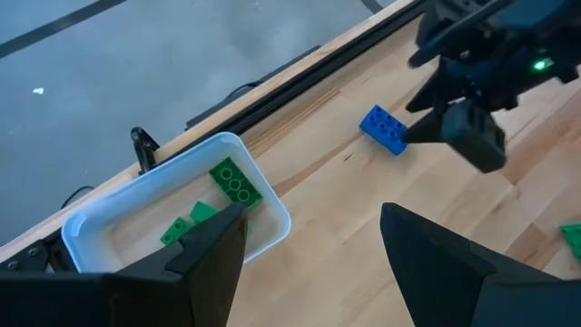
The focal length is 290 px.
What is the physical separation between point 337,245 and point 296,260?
0.168 ft

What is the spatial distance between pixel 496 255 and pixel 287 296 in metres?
0.290

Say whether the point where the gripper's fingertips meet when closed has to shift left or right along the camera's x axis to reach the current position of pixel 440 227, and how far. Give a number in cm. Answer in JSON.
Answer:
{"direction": "right", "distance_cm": 3.3}

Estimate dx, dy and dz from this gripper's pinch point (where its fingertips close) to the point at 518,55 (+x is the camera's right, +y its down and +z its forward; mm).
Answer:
(168, -106, 119)

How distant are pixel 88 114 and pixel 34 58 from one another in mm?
411

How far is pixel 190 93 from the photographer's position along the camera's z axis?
133.7 centimetres

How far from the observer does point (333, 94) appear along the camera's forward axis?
0.411 metres

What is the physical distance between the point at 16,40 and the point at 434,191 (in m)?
1.881

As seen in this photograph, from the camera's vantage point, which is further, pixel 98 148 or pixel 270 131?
pixel 98 148

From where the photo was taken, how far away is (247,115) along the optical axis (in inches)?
14.64

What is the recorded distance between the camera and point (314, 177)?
371 millimetres

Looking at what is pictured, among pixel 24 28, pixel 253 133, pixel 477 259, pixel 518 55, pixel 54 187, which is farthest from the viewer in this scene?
pixel 24 28

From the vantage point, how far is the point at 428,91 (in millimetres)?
310

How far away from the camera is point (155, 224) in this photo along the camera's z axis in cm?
33.6

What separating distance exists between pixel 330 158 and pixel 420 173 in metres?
0.120

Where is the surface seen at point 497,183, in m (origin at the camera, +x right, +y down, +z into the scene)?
(0.275, 0.024, 0.390)

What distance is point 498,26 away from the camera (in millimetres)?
213

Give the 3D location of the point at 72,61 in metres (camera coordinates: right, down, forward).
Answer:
(-1.026, -0.489, 1.355)

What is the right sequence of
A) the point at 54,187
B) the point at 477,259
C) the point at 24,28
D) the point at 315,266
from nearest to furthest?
the point at 477,259 < the point at 315,266 < the point at 54,187 < the point at 24,28

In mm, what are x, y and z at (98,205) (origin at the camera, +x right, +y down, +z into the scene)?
(-190, 39, 285)

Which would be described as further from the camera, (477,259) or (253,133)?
(253,133)

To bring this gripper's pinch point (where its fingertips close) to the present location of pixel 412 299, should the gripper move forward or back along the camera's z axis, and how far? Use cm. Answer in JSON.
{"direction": "back", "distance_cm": 2.4}

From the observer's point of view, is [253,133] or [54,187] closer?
[253,133]

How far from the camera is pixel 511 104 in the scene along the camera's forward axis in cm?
25.1

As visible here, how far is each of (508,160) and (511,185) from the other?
3.7 centimetres

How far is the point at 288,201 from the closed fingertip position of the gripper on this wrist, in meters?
0.251

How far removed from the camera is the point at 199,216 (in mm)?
327
